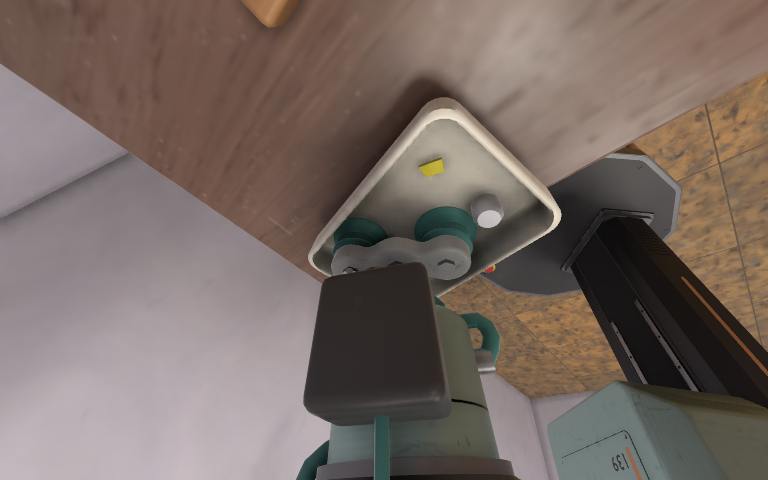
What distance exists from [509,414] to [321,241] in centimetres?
226.7

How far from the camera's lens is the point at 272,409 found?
81.7cm

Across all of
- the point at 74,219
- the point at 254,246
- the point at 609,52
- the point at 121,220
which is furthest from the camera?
the point at 254,246

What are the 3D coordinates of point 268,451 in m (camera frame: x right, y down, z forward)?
(-0.323, 0.592, 0.762)

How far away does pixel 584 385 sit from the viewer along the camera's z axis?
76.28 inches

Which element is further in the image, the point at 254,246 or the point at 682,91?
the point at 254,246

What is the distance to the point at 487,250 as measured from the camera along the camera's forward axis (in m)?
0.142

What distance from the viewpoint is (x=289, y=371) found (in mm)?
905

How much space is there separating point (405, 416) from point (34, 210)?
40.02 inches

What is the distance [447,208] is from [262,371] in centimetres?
92.1

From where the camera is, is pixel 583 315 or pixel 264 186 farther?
pixel 583 315

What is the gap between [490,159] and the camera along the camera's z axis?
11.8 cm

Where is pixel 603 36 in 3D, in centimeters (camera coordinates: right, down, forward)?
(8.0, -7.4, 9.9)

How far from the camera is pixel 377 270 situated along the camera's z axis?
0.255ft

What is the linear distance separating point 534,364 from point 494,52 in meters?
2.182

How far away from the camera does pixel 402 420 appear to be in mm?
66

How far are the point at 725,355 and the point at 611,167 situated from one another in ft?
1.391

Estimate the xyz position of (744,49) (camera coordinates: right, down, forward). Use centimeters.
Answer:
(12.8, -6.7, 9.6)

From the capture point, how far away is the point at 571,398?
2.027m

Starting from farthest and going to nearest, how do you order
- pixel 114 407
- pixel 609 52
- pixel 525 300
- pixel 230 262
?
pixel 525 300
pixel 230 262
pixel 114 407
pixel 609 52

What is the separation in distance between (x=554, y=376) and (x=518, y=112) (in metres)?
2.348

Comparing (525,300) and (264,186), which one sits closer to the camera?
(264,186)

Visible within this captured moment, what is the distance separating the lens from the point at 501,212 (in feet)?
0.402
